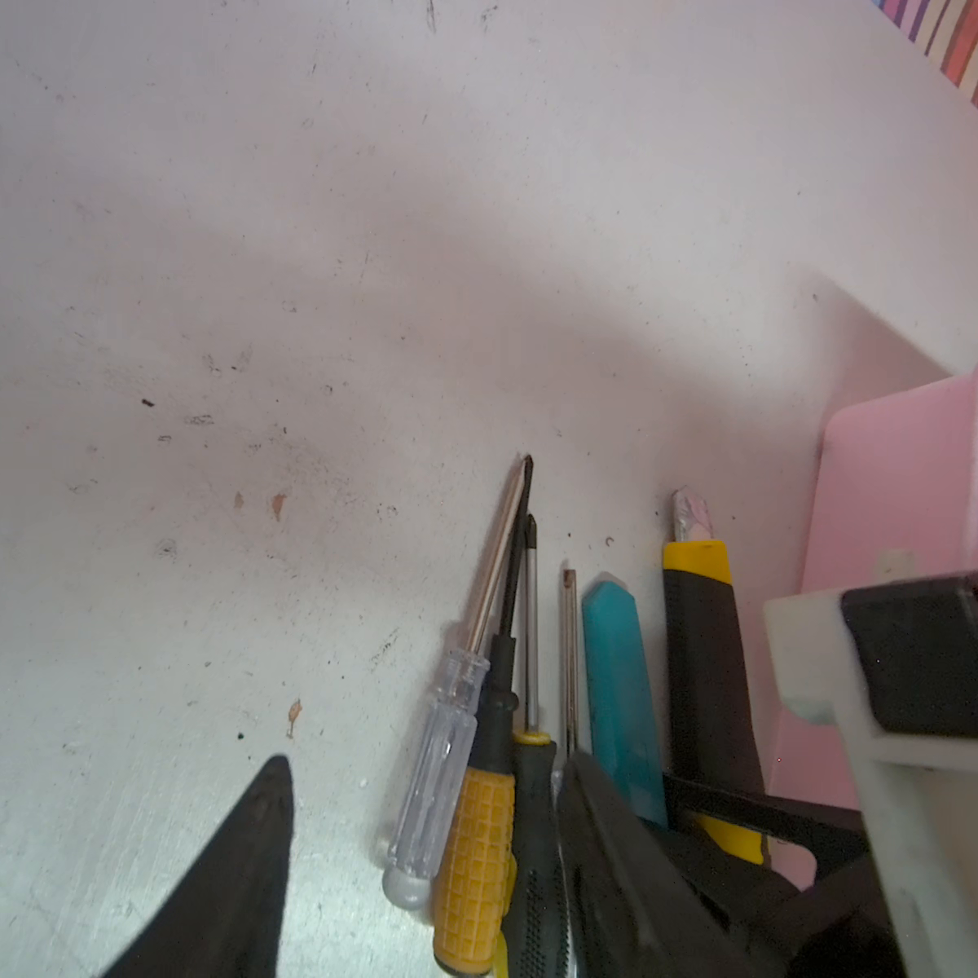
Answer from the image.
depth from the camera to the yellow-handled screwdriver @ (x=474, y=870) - 17 cm.
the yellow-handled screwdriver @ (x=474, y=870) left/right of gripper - Right.
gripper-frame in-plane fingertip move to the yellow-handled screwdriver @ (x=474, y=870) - 2 cm to the right, 9 cm down.
